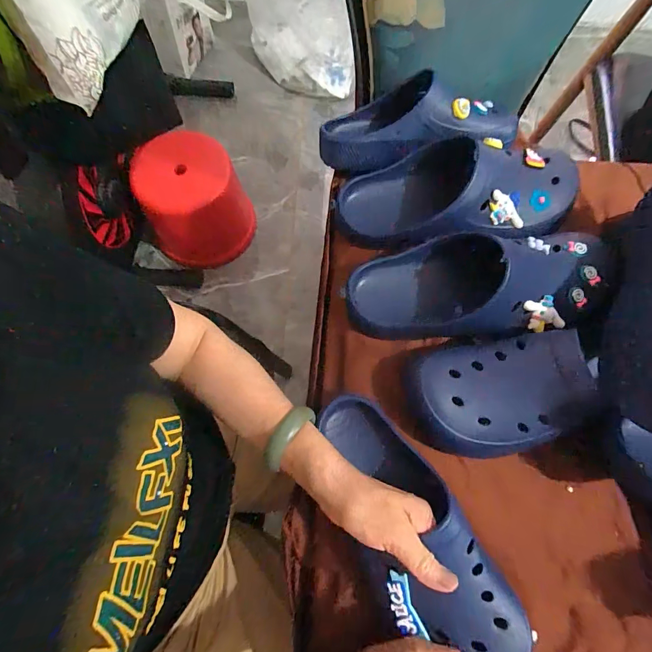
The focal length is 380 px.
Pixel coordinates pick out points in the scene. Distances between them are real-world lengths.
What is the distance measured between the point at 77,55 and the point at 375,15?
0.319 m

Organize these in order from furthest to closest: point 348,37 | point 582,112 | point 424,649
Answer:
point 582,112 → point 348,37 → point 424,649

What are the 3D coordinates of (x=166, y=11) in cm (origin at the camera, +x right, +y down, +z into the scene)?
(-46.8, -92.6, 112.2)

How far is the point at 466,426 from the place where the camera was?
37.7 centimetres

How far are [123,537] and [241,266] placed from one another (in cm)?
95.0

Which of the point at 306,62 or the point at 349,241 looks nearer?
the point at 349,241

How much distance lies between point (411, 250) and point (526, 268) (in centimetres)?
12.3

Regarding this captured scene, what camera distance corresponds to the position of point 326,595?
1.216 ft

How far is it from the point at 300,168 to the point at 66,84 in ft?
2.990

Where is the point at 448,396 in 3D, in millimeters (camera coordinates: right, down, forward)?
(123, 71, 382)

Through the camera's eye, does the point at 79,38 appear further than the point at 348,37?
No

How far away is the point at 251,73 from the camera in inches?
54.96

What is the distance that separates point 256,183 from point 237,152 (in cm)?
13.8

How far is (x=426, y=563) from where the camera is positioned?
293 mm

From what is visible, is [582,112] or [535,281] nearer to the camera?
[535,281]

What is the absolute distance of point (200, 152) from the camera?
96.3 centimetres

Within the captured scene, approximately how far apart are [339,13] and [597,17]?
3.973 ft

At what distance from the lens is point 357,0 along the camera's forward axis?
0.436m

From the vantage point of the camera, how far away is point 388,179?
1.614 feet

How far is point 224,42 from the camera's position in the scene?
137.2cm

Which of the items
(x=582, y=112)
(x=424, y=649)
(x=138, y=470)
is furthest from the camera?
(x=582, y=112)

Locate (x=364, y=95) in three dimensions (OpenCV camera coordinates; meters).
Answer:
(0.055, -0.327, 0.541)

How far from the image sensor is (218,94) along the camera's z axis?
4.436 ft
